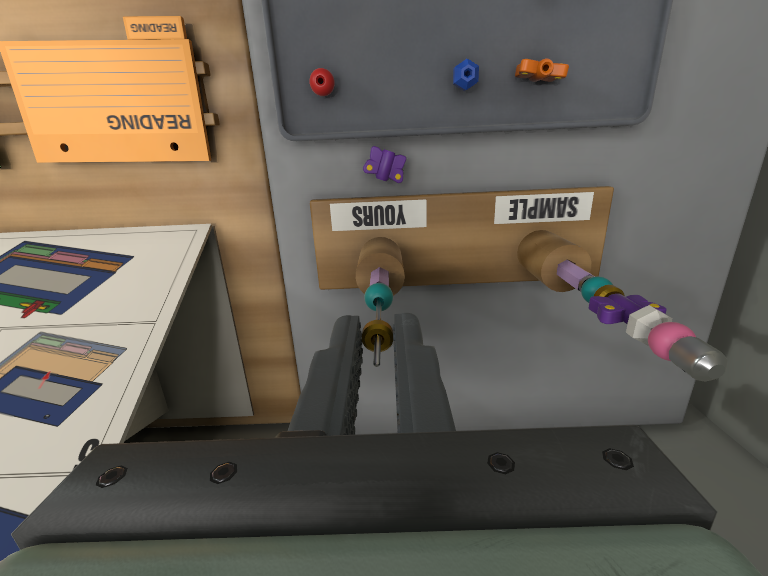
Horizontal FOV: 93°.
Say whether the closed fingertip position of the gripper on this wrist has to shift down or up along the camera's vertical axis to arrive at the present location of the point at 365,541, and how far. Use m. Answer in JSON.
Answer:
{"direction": "down", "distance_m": 0.017}

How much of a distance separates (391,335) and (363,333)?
0.040 ft

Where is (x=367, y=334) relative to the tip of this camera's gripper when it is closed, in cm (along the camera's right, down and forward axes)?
(-0.4, -0.1, -0.7)

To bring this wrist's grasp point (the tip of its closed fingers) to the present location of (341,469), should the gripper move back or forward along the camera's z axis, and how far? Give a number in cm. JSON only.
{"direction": "back", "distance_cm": 9.7}

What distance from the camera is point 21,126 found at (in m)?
0.263

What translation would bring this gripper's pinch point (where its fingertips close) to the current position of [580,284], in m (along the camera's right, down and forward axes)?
(0.115, -0.023, 0.045)

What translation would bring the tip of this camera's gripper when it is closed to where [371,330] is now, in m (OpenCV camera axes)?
(-0.003, -0.002, -0.007)

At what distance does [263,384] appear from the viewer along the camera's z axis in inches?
13.89

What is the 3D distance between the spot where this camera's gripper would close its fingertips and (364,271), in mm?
80

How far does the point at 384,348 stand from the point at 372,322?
0.041 ft

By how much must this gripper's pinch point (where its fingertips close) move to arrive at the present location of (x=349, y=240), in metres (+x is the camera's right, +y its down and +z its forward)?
(-0.023, -0.056, 0.111)

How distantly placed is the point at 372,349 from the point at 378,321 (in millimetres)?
13

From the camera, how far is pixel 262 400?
0.360 metres

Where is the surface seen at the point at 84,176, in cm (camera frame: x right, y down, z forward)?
(-23.4, -8.7, 28.4)

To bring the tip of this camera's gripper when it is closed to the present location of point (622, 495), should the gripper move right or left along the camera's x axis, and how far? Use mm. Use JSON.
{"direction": "right", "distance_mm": 41}

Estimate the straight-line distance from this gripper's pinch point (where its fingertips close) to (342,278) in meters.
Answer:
0.129

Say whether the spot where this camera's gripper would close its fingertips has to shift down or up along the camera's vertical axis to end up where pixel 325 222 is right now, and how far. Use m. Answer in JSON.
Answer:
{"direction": "up", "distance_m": 0.069}

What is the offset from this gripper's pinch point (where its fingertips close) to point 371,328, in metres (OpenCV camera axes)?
(-0.003, -0.003, -0.007)

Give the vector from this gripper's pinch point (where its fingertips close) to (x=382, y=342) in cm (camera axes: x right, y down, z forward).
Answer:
(0.2, 0.3, -0.5)

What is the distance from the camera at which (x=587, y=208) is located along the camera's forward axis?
26.5 centimetres
